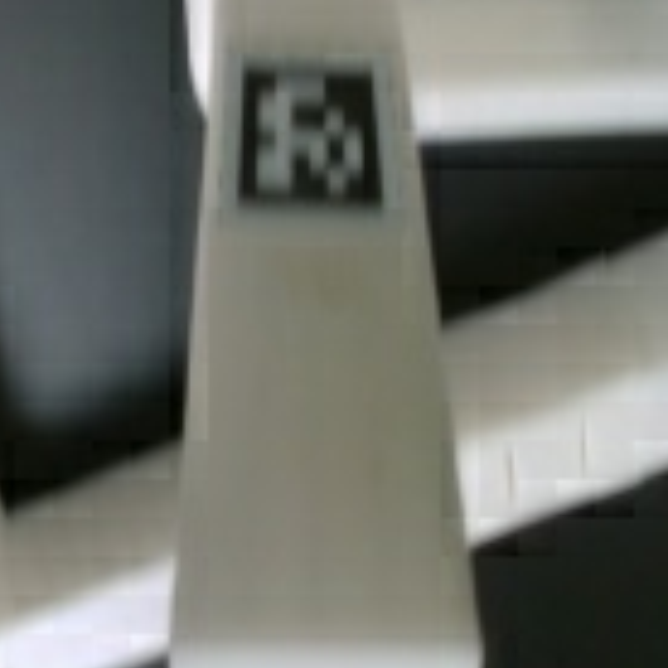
[request] What depth does the camera see point [317, 428] at?
[reply] around 8.9 cm
[request] Does the camera see point [486, 520] from a shorter distance than point [370, 326]? (yes/no)
[reply] no
[request] When you look at this photo, can you tell me which of the two, point [350, 157] or point [50, 104], is positioned farther away from the camera that took it?
[reply] point [50, 104]
[request] From point [50, 375], how far is point [50, 104]?
[reply] around 5.6 cm
[request] Between point [79, 118] and point [370, 326], what's the distance?
[reply] around 14.3 cm
[request] Find the depth of point [50, 375].
[reply] around 24.4 cm
